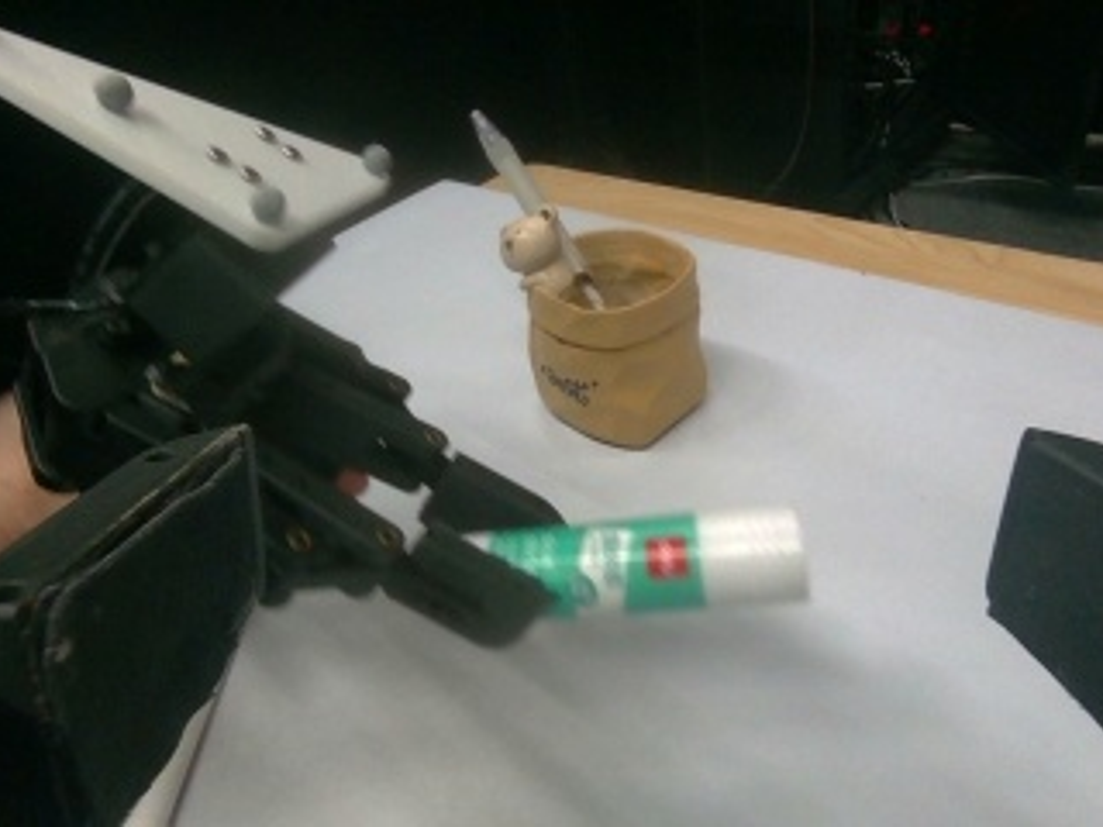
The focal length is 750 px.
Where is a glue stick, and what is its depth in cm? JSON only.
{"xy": [646, 563], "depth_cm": 19.0}
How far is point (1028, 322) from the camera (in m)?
0.366
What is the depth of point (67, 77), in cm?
13.8
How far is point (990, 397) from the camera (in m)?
0.329
